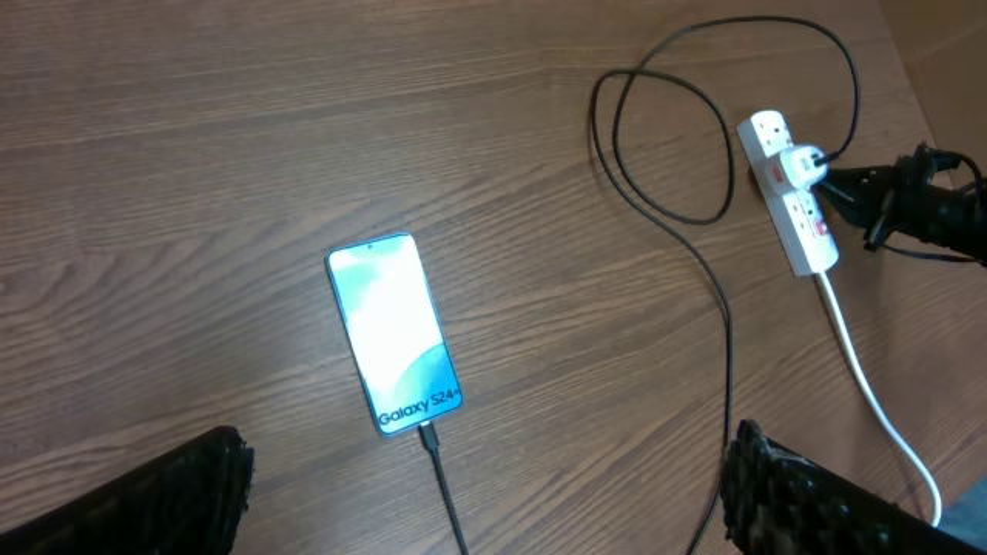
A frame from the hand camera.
Q1. How long would the phone @ (386, 301) be if I held it up to a ruler?
A1. I make the phone @ (386, 301) about 15.5 cm.

Q2. To grasp the phone @ (386, 301), what opening width is needed?
A2. Looks like 7.5 cm.

Q3. how far away is the phone @ (386, 301) from the camera in this shot
A3. Roughly 42.0 cm.

